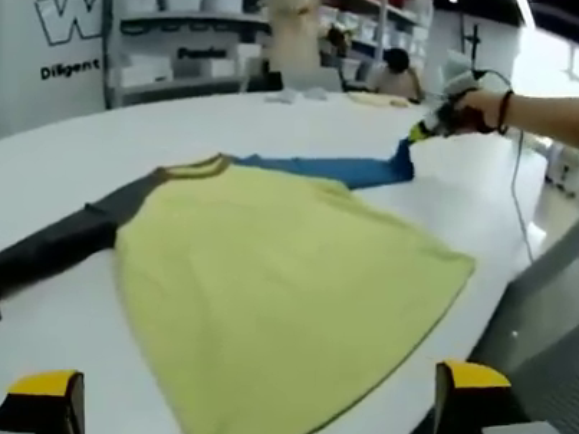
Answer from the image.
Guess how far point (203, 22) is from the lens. 2.41 m
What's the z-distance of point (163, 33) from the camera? 2.24 m
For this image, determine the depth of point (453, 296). 0.29 m
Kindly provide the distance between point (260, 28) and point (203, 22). 0.70 m
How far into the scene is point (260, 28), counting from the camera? 2.85 m
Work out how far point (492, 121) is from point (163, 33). 2.78 m
